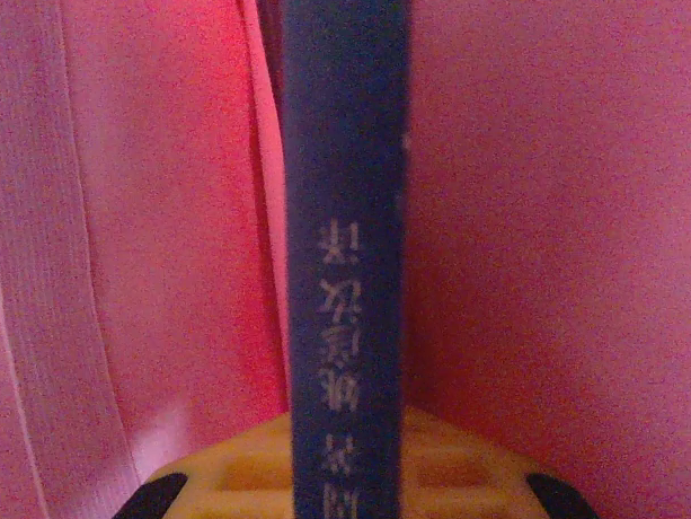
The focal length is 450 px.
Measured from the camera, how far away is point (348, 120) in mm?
40

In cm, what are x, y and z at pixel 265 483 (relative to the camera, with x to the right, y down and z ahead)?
(-1.3, 3.6, 7.1)

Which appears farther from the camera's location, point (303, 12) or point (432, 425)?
point (432, 425)

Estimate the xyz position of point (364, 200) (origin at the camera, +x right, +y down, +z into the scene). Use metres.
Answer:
(0.002, -0.005, 0.041)

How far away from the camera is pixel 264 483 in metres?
0.071

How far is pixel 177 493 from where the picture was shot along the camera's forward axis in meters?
0.059

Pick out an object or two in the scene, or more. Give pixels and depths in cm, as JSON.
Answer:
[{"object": "dark blue book", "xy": [347, 216], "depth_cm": 4.1}]

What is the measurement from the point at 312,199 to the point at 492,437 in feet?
0.185

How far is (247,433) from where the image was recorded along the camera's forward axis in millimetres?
76

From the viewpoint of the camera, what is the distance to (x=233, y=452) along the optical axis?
70mm

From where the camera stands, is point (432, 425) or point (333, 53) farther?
point (432, 425)

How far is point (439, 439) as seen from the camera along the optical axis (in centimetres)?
7.4

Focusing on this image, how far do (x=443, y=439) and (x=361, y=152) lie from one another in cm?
5.4

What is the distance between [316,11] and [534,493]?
0.207 ft

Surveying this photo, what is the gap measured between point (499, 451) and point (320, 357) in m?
0.043

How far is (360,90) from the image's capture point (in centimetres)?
4.0

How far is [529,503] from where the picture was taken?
5.7cm
